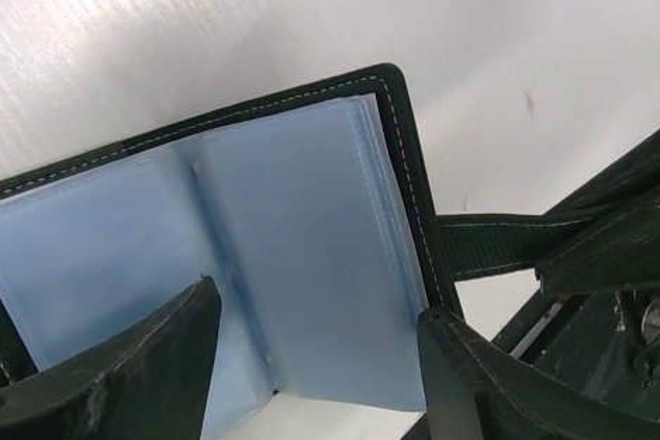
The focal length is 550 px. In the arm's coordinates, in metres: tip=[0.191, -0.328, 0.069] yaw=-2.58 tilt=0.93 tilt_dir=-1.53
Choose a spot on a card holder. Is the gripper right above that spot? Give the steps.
Card holder: at (292, 196)
Going straight down, the gripper lands at: (268, 302)
Gap right in the picture ≈ 0.000 m
Gap up in the picture ≈ 0.033 m
Picture right, in the arm's axes = (cos(yaw), sin(yaw)) = (cos(-2.58), sin(-2.58)) = (-0.846, -0.533)
Picture up, in the arm's axes = (-sin(yaw), cos(yaw)) = (0.533, -0.846)
Move = gap right * picture right + gap up * picture up = 0.000 * (-0.846, -0.533) + 0.033 * (0.533, -0.846) = (0.018, -0.028) m
New position = tip + move = (0.191, -0.328) + (0.018, -0.028) = (0.209, -0.356) m
Distance to move = sqrt(0.018^2 + (-0.028)^2) = 0.033 m
Lined up (within 0.02 m)? 0.033 >= 0.02, so no
